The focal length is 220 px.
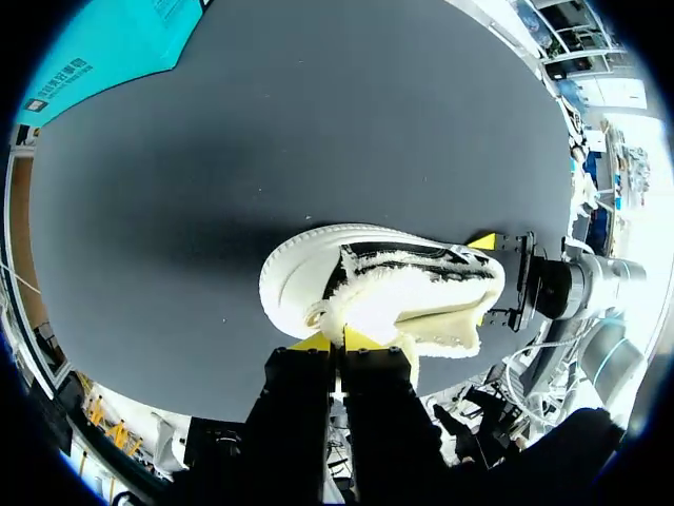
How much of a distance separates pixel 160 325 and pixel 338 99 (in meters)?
0.291

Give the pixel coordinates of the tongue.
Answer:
(380, 309)

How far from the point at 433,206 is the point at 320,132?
13.7 cm

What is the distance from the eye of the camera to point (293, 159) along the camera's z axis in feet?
0.579

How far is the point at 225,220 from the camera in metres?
0.173

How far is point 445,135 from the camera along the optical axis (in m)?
0.207

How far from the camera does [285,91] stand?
15.9 centimetres

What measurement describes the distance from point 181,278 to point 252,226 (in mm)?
89

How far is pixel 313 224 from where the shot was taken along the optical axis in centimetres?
19.3

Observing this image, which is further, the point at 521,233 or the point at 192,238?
the point at 521,233

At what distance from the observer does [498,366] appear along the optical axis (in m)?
1.183

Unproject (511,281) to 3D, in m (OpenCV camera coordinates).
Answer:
(0.297, 0.059, 0.297)

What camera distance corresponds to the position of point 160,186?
0.486 ft

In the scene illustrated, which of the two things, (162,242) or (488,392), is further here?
(488,392)

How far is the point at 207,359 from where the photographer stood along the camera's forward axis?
19.3cm

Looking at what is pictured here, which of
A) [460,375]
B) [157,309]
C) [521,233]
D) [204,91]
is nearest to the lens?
[204,91]

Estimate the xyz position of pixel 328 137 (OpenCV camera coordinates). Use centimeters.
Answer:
(-1.0, -9.7, 17.9)

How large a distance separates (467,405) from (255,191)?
302.9cm
